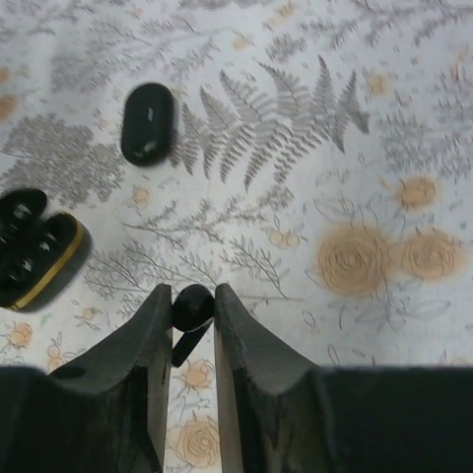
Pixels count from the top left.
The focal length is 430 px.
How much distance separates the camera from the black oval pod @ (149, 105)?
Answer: 0.310 metres.
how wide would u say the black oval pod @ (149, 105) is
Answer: 0.037 metres.
